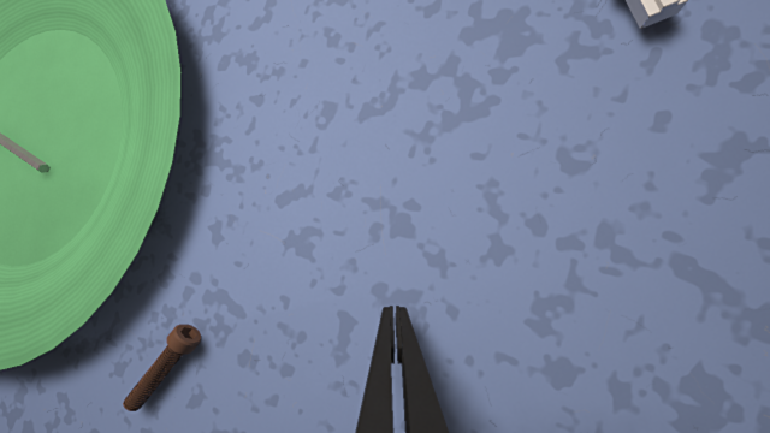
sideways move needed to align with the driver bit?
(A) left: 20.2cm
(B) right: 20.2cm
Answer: A
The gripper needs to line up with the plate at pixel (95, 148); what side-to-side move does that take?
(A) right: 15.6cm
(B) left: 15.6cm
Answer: B
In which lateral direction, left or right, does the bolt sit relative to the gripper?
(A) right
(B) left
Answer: B
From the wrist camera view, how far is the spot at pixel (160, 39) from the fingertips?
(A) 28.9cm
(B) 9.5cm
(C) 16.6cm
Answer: C
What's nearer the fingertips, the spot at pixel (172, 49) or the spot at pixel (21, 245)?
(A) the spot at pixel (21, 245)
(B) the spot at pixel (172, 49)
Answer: B
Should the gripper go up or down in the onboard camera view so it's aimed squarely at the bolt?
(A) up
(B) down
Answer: B
